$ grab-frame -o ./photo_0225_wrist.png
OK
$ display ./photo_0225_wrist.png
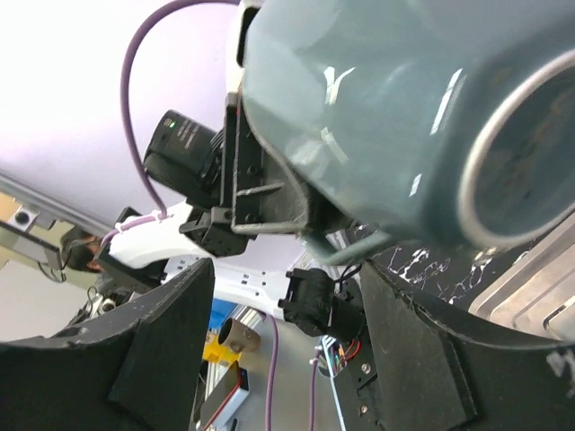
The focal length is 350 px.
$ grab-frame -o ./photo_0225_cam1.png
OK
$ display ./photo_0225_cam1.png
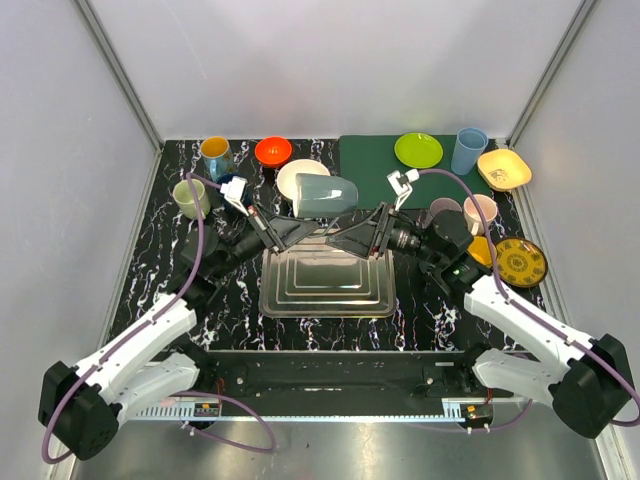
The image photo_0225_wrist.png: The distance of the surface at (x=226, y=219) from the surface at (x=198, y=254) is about 21cm.
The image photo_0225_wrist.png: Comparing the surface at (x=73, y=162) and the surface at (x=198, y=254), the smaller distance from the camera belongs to the surface at (x=198, y=254).
